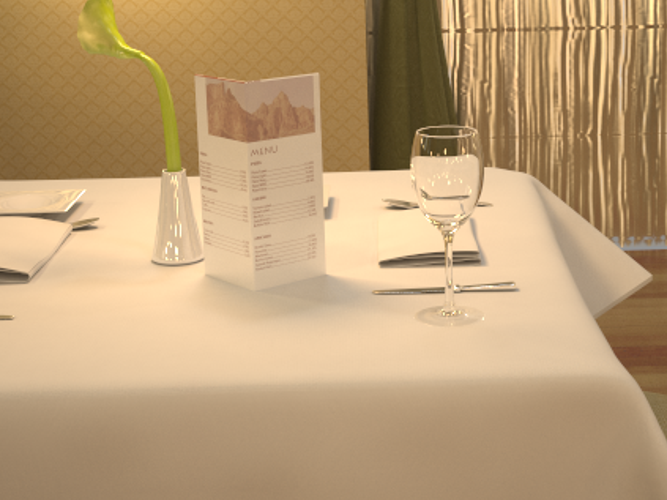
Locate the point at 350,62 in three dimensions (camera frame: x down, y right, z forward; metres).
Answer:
(-0.62, 0.06, 4.56)

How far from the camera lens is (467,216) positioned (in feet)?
5.41

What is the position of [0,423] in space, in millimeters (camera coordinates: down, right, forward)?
(181, -349, 1519)

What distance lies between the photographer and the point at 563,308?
1.72m

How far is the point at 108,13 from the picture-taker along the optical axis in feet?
6.40

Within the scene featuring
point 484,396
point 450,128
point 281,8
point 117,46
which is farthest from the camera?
point 281,8

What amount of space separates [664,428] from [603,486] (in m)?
0.52

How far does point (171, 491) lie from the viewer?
1529 mm

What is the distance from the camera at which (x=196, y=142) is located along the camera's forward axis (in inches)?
183

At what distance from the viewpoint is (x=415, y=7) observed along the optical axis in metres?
4.55

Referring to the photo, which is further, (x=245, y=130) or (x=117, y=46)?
(x=117, y=46)

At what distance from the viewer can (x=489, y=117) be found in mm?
4776

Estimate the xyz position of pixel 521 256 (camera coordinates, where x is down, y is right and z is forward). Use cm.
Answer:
(1, 26, 196)

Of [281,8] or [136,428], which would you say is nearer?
[136,428]

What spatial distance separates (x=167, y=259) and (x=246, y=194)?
0.22 m

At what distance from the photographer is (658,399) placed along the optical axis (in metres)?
2.15

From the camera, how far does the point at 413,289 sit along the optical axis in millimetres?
1806

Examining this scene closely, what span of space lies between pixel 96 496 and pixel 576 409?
523 millimetres

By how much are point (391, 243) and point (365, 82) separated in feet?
8.63

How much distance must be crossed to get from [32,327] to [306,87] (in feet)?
1.50

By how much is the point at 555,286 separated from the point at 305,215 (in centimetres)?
34

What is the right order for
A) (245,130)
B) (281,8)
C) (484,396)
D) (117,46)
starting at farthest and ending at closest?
1. (281,8)
2. (117,46)
3. (245,130)
4. (484,396)

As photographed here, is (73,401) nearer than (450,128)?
Yes
